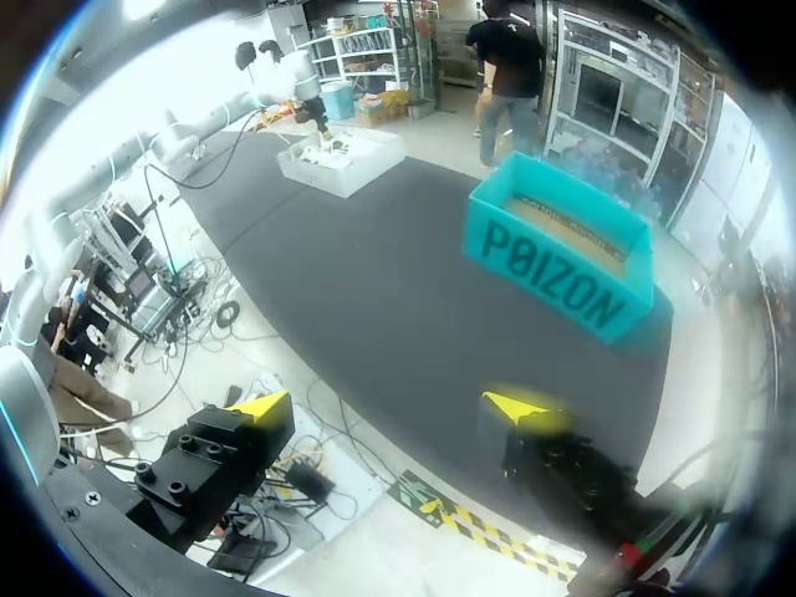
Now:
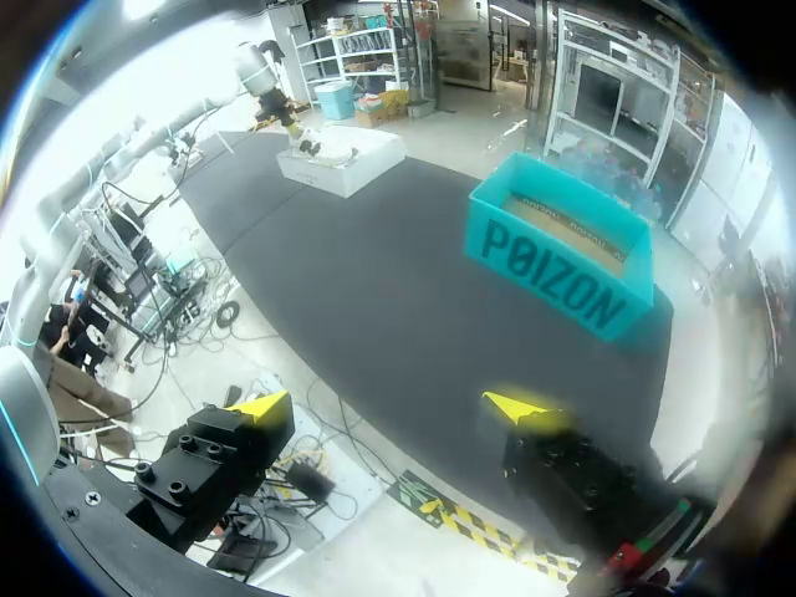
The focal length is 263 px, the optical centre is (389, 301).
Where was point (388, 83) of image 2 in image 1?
[388, 83]
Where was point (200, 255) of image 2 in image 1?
[200, 255]
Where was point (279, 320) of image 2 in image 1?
[279, 320]
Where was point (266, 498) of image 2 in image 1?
[266, 498]
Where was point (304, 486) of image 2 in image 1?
[304, 486]
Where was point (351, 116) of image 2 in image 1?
[351, 116]
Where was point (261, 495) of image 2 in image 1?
[261, 495]
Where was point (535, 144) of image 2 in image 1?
[535, 144]
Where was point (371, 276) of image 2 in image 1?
[371, 276]
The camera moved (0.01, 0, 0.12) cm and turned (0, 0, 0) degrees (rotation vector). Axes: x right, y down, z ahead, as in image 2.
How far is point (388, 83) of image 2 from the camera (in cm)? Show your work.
Same point in image 1: (388, 83)
Lens distortion: too large to triangulate
Estimated depth ≈ 271.8 cm
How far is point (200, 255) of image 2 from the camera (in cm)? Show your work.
Same point in image 1: (200, 255)
Lens distortion: too large to triangulate
Estimated depth ≈ 192.9 cm
